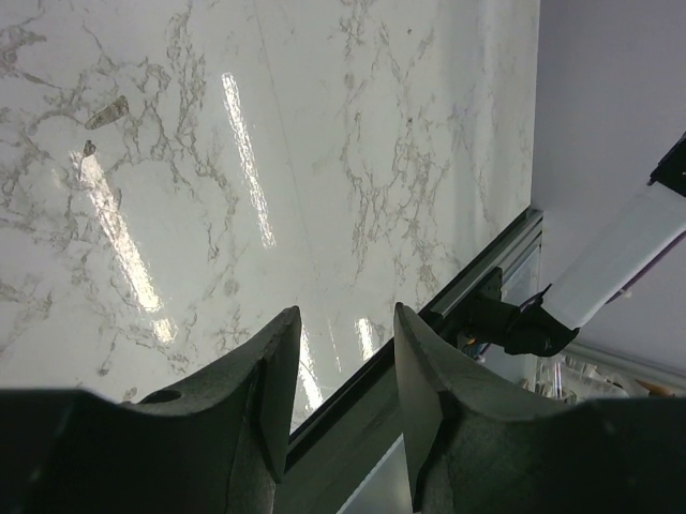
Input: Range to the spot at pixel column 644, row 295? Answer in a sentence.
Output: Measured from the camera, the spot at pixel column 644, row 295 is 29.7 in away.
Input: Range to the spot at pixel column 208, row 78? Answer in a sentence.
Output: Measured from the camera, the spot at pixel column 208, row 78 is 10.1 in away.
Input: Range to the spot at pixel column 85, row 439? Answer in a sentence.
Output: Measured from the camera, the spot at pixel column 85, row 439 is 1.4 in away.
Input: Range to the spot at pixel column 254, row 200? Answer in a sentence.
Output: Measured from the camera, the spot at pixel column 254, row 200 is 11.9 in away.
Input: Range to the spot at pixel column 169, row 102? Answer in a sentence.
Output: Measured from the camera, the spot at pixel column 169, row 102 is 9.6 in away.
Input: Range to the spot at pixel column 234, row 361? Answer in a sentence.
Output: Measured from the camera, the spot at pixel column 234, row 361 is 3.6 in away.
